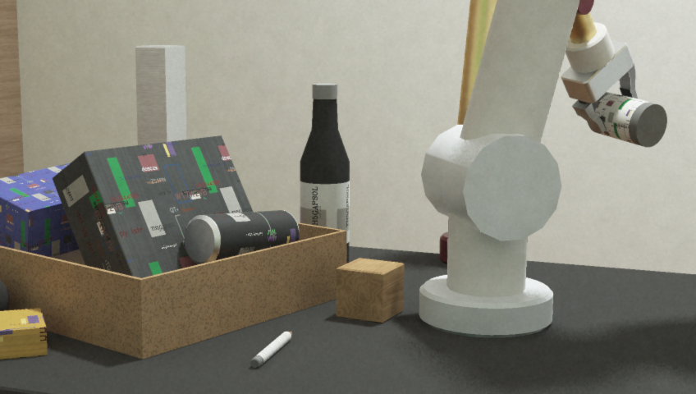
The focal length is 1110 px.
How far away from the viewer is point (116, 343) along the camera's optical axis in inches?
40.99

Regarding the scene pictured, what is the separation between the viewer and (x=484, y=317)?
1.089 meters

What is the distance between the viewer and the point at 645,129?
162.9 centimetres

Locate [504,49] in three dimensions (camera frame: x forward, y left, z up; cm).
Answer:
(109.1, -15.4, 14.5)

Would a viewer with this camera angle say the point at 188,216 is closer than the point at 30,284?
No

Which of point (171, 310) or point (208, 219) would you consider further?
point (208, 219)

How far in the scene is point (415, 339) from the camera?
3.572 feet

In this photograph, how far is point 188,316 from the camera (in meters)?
1.060

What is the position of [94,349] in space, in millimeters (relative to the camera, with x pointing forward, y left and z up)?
(1051, 240, -145)

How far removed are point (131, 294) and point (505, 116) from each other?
399mm

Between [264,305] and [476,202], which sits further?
[264,305]

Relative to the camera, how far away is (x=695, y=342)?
1.083 m

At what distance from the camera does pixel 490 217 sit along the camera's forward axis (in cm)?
107.9

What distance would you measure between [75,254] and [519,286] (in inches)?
20.31

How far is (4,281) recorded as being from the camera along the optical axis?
1145 mm

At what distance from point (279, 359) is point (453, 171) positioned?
25.2cm

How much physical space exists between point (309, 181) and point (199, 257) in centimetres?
21.3
